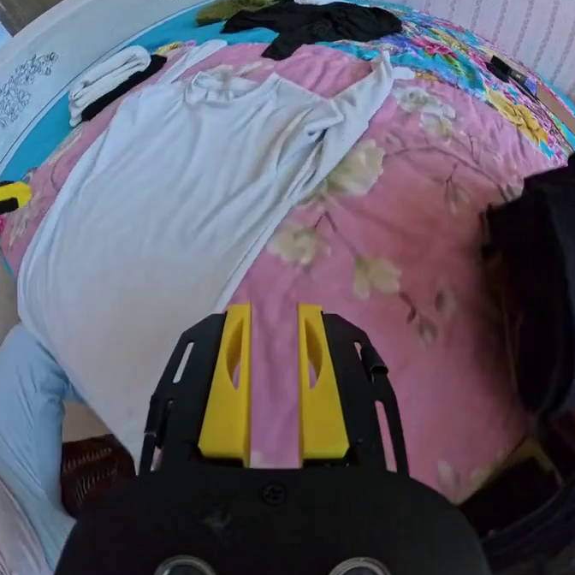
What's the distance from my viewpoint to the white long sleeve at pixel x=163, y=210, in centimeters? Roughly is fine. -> Roughly 28 centimeters.
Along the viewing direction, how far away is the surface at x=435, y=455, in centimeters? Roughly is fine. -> Roughly 17 centimeters.
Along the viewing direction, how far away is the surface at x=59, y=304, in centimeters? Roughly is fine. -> Roughly 25 centimeters.
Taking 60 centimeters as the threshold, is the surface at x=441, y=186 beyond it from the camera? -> No.
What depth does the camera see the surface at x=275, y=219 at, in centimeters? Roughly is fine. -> Roughly 26 centimeters.
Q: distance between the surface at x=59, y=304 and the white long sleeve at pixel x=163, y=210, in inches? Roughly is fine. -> Roughly 8 inches.
